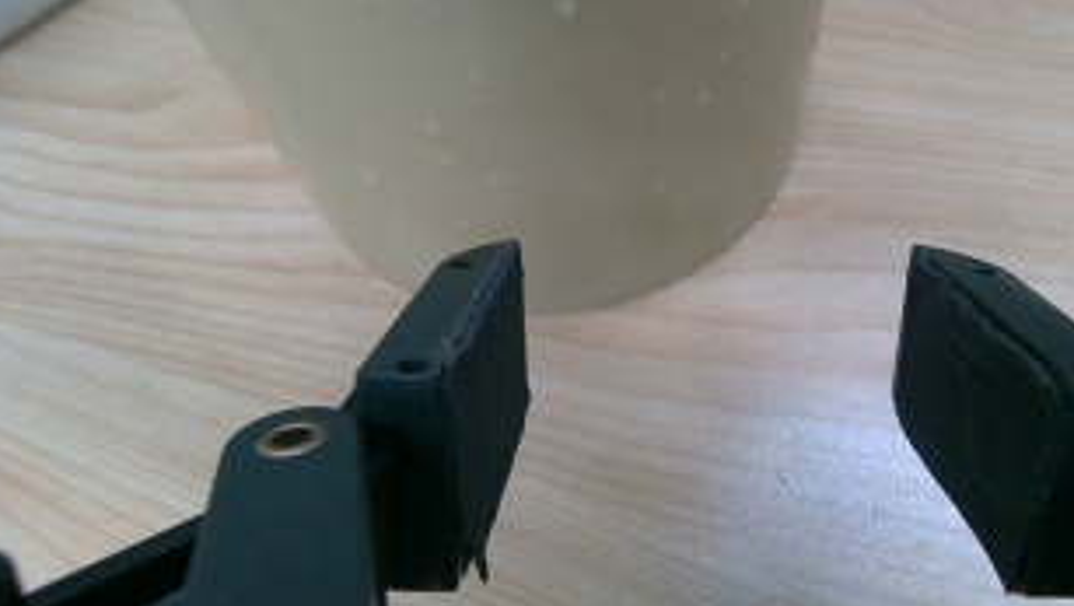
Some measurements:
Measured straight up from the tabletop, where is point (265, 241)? Approximately 0.0 inches
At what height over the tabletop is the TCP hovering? Approximately 2.0 inches
